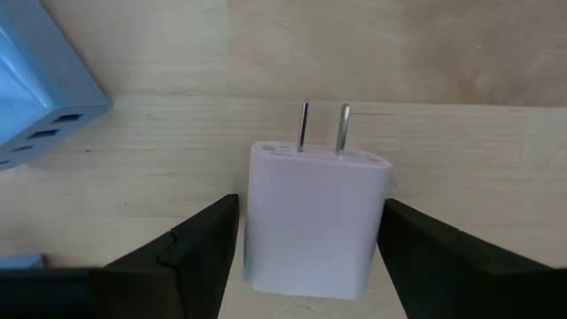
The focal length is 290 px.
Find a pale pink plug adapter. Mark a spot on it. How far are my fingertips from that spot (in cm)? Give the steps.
Where the fingertips would meet: at (310, 206), depth ≈ 10.9 cm
Pale pink plug adapter: at (315, 217), depth ≈ 8.5 cm
Forward = object depth − fingertip depth = 8.5 − 10.9 = -2.4 cm
Right of the fingertips ≈ -0.1 cm
Down from the fingertips ≈ -0.1 cm
Distance = √(forward² + right² + down²) = √((-2.4)² + (-0.1)² + (-0.1)²) = 2.4 cm
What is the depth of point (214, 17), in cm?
9.7
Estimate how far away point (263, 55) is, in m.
0.099
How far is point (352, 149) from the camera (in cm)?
10.6
